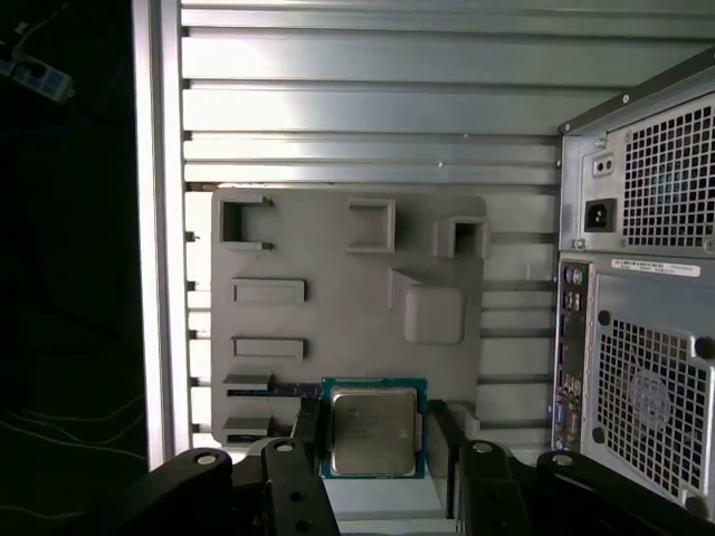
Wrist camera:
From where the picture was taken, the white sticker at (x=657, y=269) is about 0.245 meters away.
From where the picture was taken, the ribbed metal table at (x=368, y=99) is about 0.349 meters away.
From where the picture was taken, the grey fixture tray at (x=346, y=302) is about 0.356 meters away.
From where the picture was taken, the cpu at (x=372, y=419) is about 0.155 meters away.
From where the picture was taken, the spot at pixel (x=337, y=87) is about 0.348 meters away.
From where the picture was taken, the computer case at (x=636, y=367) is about 0.263 meters away.
